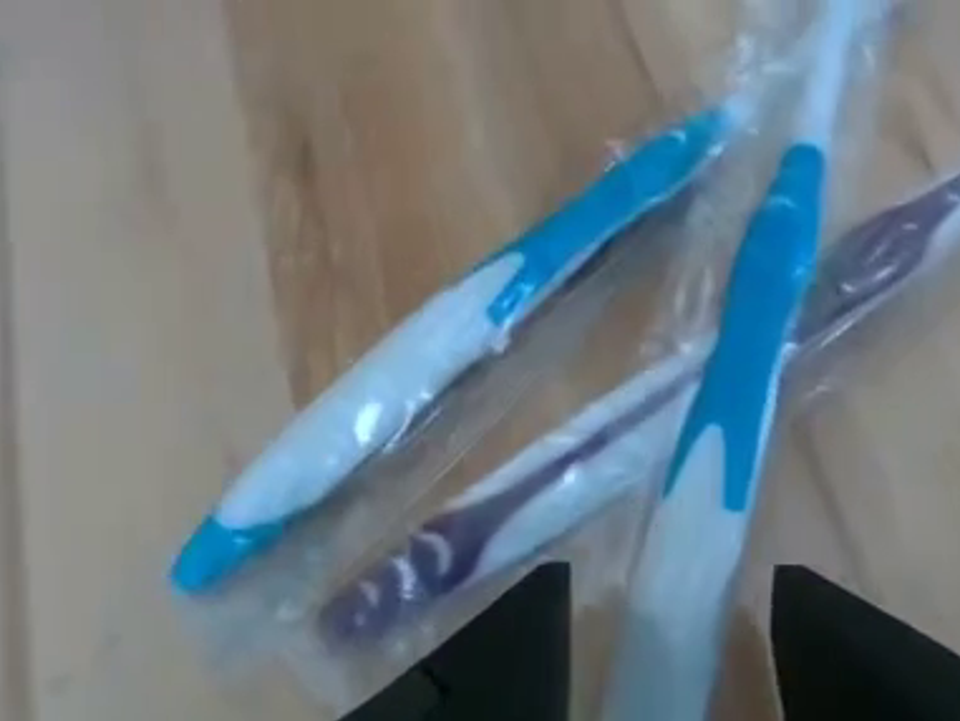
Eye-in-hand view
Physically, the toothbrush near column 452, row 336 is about 122 millimetres in length.
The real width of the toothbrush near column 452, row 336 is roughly 13 millimetres.
